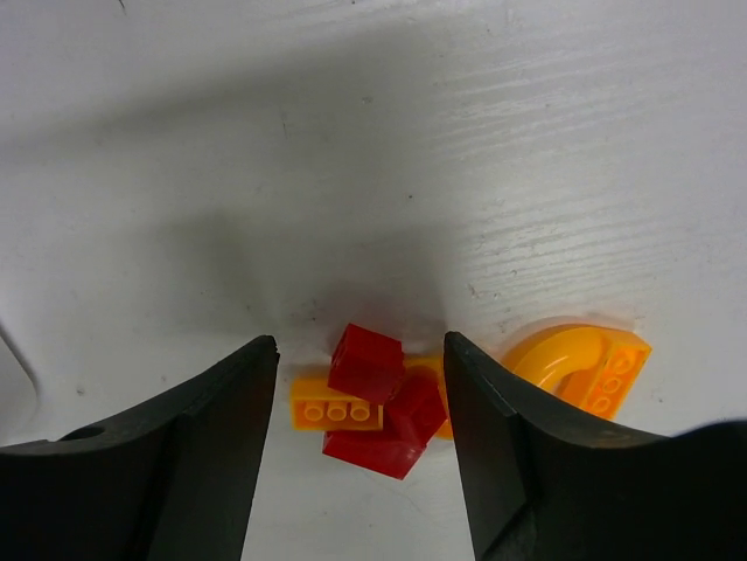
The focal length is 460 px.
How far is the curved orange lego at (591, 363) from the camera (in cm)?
15.6
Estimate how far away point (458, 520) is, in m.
0.202
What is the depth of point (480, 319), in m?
0.153
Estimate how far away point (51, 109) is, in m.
0.121
